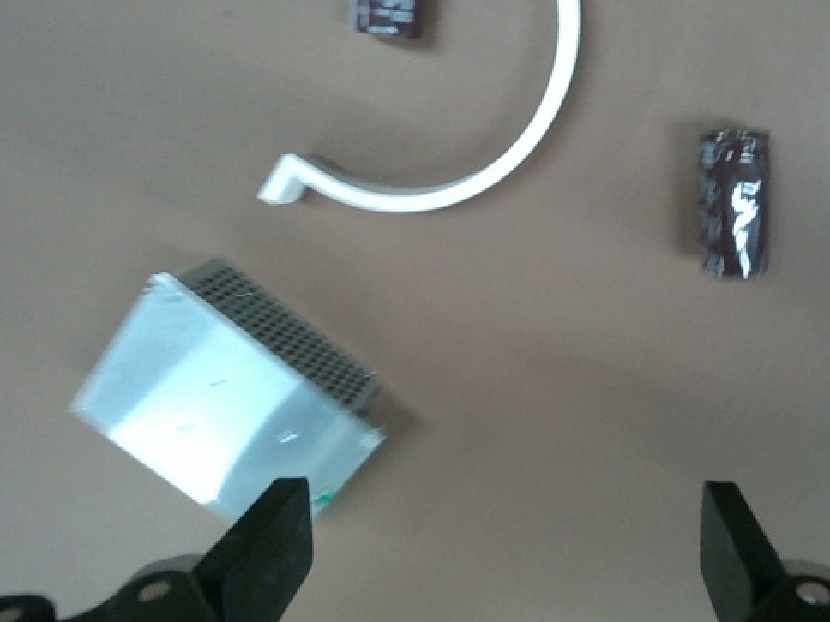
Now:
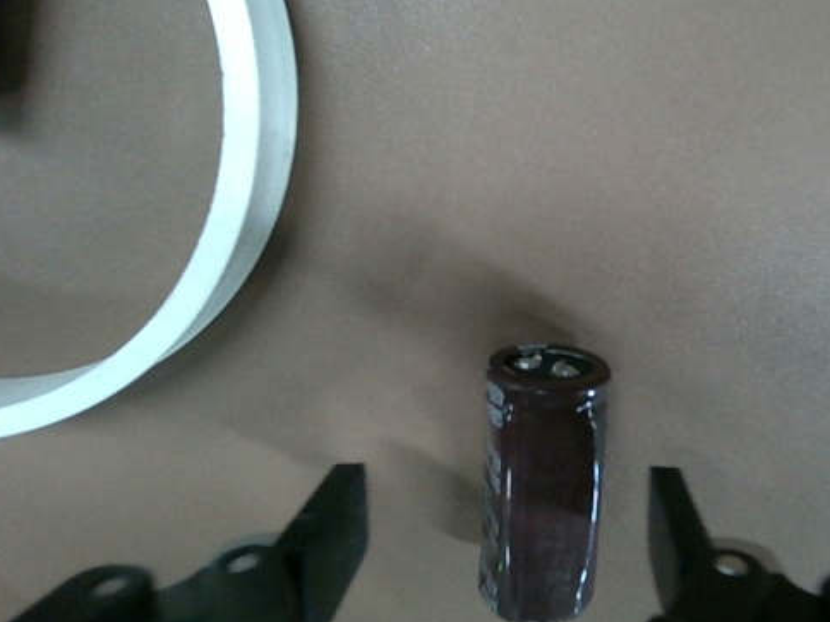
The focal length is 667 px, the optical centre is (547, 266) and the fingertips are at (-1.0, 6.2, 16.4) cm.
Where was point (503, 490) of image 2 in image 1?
[716, 201]
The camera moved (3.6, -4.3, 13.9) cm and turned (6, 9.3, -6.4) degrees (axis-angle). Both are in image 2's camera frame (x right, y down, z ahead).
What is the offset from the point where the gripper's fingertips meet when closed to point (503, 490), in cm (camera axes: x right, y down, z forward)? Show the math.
In image 1: (716, 201)
Lens distortion: small
Without the rotation = (716, 201) rotated by (-6, -9.3, 6.4) degrees = (606, 285)
Disparity in y = 285 - 490 = -205 px
Pixels from centre = 285 - 266 = 19 px
Depth = (focal length · move down - pixels from centre · move ahead) / disparity = (667 · (-4.3) - 19 · 13.9) / (-205) = (-2868.1 - 264.1) / (-205) = -3132.2 / (-205) = 15.3 cm
Right of the camera = (x - centre x) · depth / focal length = (503 - 547) · 15.3 / 667 = -1.0 cm
Down from the camera = (y - centre y) · depth / focal length = (490 - 266) · 15.3 / 667 = 5.1 cm
From the fingertips = (right, down, depth) - fingertips = (-1.0, 5.1, 15.3) - (-1.0, 6.2, 16.4) = (0.0, -1.1, -1.1) cm
If I closed now, would that point be between the fingertips? maybe
